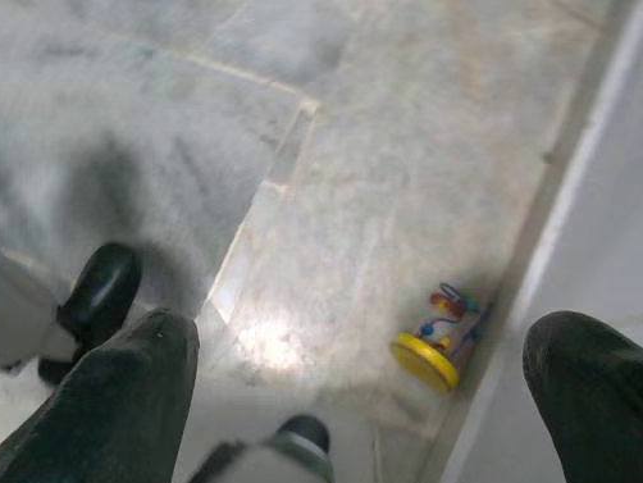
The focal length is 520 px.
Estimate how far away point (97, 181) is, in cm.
65.0
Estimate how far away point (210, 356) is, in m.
0.641
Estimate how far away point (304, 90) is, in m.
0.647
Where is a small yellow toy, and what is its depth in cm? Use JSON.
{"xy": [434, 351], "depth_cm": 56.2}
